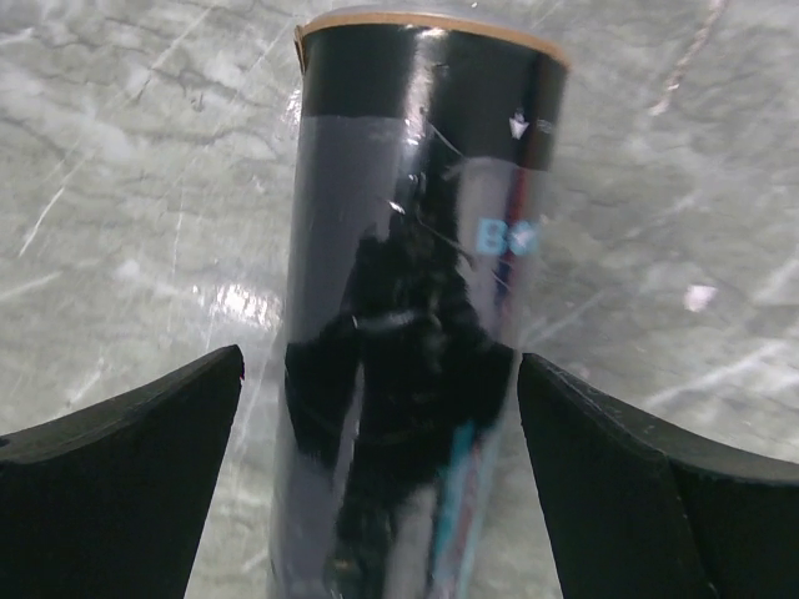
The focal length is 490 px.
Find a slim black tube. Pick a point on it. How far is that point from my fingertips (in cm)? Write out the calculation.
Where the fingertips would meet: at (378, 360), depth ≈ 14.9 cm
Slim black tube: at (431, 109), depth ≈ 10.0 cm
Forward = object depth − fingertip depth = 10.0 − 14.9 = -4.9 cm
Right of the fingertips ≈ 1.3 cm
Down from the fingertips ≈ -5.7 cm
Total distance = √(forward² + right² + down²) = √((-4.9)² + 1.3² + (-5.7)²) = 7.6 cm
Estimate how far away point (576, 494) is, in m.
0.10
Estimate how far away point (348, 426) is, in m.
0.12
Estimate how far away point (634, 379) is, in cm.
18.3
